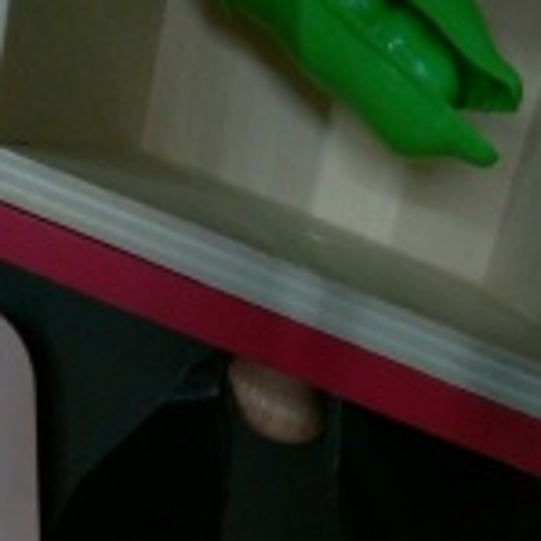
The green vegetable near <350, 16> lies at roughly 12.3 centimetres from the camera.
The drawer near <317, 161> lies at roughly 15.0 centimetres from the camera.
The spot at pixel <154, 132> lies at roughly 15.0 centimetres from the camera.
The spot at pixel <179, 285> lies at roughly 8.4 centimetres from the camera.
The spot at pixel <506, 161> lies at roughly 14.9 centimetres from the camera.
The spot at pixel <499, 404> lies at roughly 8.6 centimetres from the camera.
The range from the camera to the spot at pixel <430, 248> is 15.1 centimetres.
